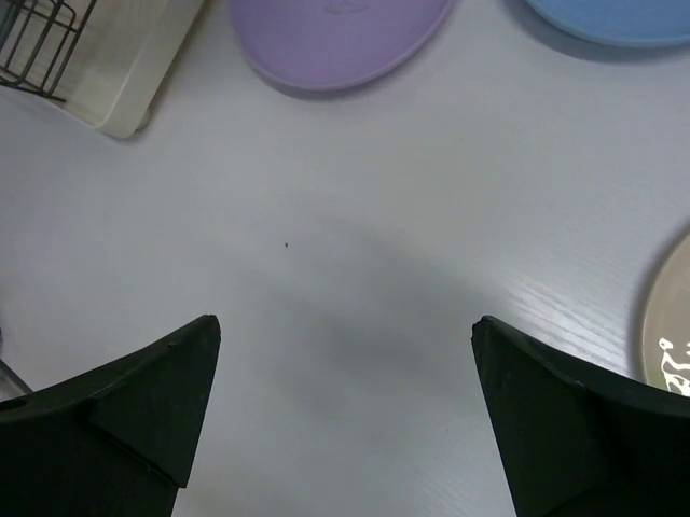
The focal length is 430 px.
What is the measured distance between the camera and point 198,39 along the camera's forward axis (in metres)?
0.40

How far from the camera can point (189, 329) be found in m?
0.13

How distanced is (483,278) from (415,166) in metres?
0.10

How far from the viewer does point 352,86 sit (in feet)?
1.12

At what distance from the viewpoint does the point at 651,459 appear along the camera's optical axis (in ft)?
0.20

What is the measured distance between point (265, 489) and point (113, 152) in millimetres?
343

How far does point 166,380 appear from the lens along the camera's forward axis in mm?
106

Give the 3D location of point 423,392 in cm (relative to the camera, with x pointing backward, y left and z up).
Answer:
(-29.7, -4.9, -9.0)

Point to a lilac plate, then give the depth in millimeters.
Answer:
(340, 39), 348 millimeters

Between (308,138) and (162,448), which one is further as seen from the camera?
(308,138)

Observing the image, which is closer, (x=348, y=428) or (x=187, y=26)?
(x=348, y=428)

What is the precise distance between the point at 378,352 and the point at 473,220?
0.384 ft

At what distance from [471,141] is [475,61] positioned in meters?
0.06

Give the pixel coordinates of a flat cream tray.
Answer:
(119, 85)

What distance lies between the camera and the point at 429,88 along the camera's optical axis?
32.2 centimetres

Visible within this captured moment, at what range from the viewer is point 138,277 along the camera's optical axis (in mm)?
387

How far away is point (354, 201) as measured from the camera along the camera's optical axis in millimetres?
330

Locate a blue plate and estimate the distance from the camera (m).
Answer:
(613,16), 0.277 m

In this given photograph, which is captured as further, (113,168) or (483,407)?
(113,168)

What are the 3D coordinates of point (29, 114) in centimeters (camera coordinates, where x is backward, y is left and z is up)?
(-46.2, 35.6, 16.5)
